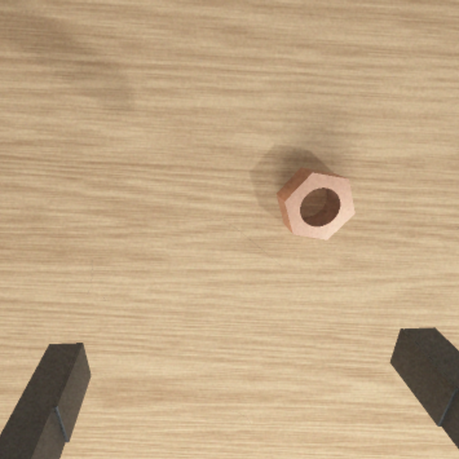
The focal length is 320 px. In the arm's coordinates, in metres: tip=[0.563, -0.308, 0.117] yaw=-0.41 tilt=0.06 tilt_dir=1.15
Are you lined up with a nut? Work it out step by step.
Nut: pixel (327, 215)
Spot straight below the gripper: (214, 234)
Error right in the picture ≈ 0.071 m
Error up in the picture ≈ 0.014 m
Picture right, in the arm's axes = (cos(yaw), sin(yaw)) = (cos(-0.41), sin(-0.41)) = (0.917, -0.399)
Picture up, in the arm's axes = (-sin(yaw), cos(yaw)) = (0.399, 0.917)
Move = error right × picture right + error up × picture up = 0.071 × (0.917, -0.399) + 0.014 × (0.399, 0.917) = (0.071, -0.015) m
Goal = tip + move = (0.563, -0.308) + (0.071, -0.015) = (0.634, -0.323) m
Distance to move = √(0.071² + (-0.015)²) = 0.073 m
Lined up (within 0.02 m)? 0.073 ≥ 0.02, so no
